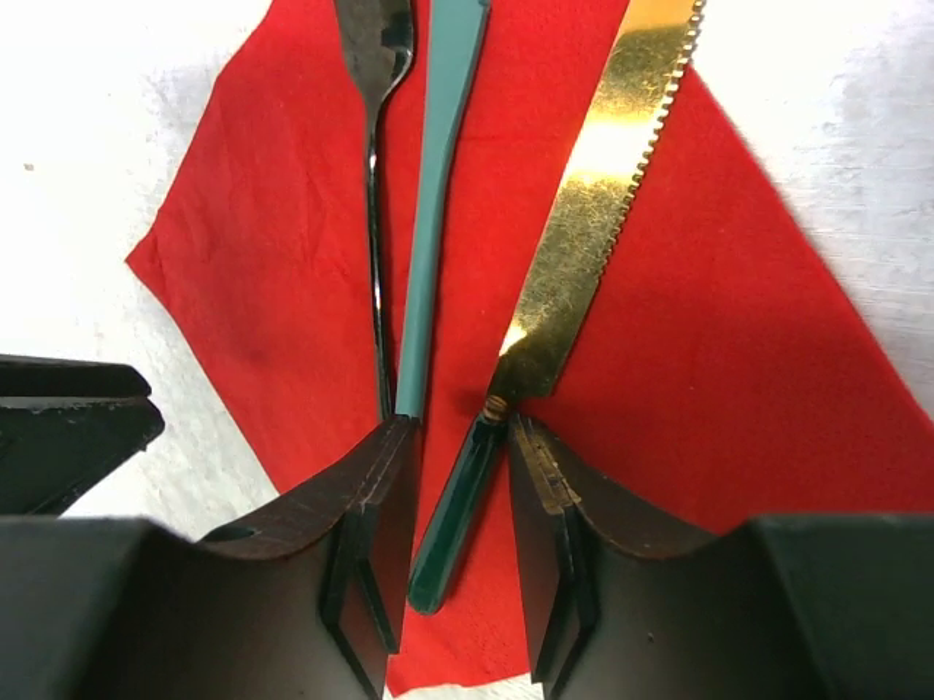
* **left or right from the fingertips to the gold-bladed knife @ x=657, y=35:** Right
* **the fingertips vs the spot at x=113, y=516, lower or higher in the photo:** Higher
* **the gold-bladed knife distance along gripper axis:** 3.1 cm
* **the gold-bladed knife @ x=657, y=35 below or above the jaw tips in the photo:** Above
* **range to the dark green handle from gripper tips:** 4.6 cm
